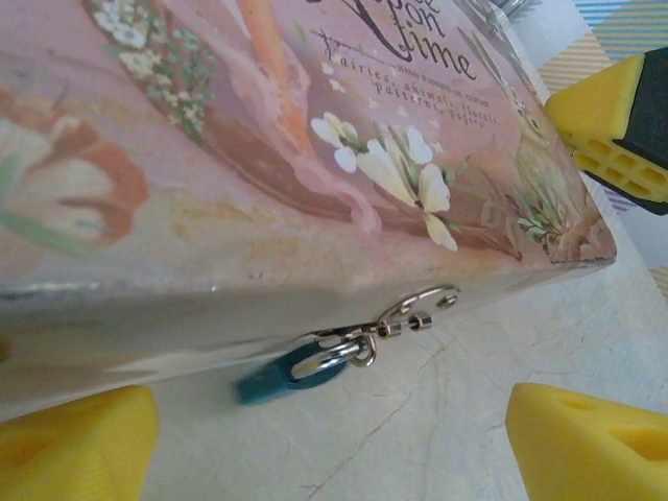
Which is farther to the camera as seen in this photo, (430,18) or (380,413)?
(380,413)

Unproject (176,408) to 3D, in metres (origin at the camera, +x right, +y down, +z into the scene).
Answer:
(-0.044, 0.045, 0.118)

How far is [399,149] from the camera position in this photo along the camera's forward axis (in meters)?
0.090

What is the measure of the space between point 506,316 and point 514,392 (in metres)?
0.178

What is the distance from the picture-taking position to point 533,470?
8.3 centimetres

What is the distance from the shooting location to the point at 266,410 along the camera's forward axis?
0.442ft

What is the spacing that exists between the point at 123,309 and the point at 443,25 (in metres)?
0.140

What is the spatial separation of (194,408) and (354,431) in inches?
2.43

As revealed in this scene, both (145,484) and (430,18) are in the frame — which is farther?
(430,18)

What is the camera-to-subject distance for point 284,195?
0.210 feet

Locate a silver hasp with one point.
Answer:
(418,307)

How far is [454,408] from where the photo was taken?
191 mm

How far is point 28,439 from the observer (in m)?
0.068

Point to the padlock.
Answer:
(277, 379)

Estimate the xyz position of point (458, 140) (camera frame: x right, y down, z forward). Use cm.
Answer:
(3.5, -3.0, 11.0)

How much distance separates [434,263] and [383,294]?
0.013 m

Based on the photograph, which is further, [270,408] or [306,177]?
[270,408]

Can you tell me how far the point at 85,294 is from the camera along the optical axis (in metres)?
0.042

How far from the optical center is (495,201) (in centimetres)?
10.9
